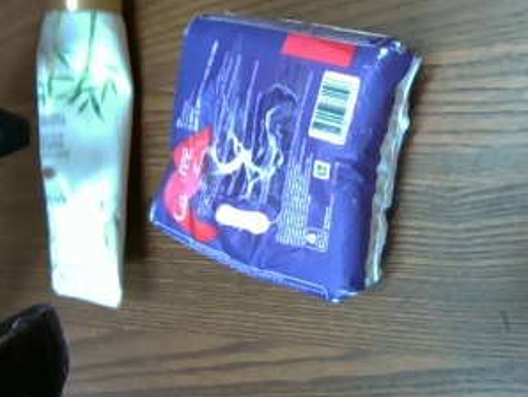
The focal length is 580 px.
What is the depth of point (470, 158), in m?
0.307
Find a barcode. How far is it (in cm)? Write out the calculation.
Pixel: (337, 94)
Edges: (325, 141), (343, 74)
Span in pixels = √((343 − 325)² + (141 − 74)²) = 69 px
Real span ≈ 3.3 cm
Depth = focal length × real span / span in pixels = 580 × 3.3 / 69 = 27.7 cm
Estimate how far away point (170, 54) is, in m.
0.389
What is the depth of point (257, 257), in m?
0.290
